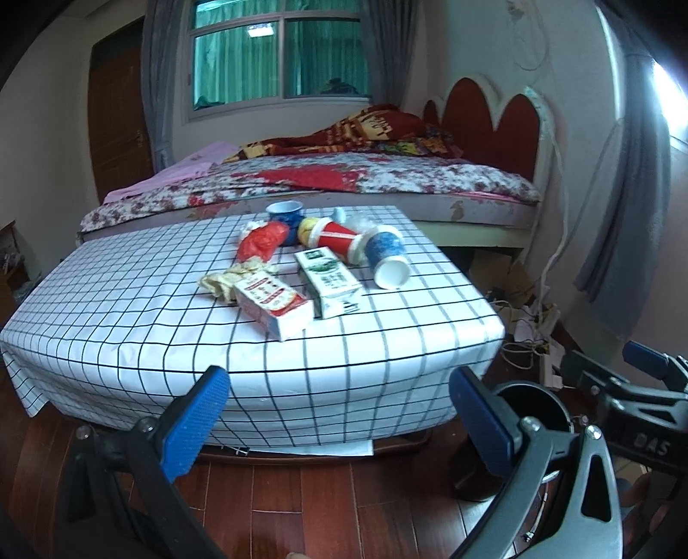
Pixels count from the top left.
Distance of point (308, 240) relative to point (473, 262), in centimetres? Close to 89.1 cm.
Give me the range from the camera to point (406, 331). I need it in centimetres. It's about 30.4 cm away.
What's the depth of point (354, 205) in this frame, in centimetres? Its depth is about 78.2 cm.
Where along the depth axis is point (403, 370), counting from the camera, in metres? 0.295 m.
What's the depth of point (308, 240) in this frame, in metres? About 0.436 m from the camera.
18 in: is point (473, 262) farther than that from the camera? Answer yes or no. Yes
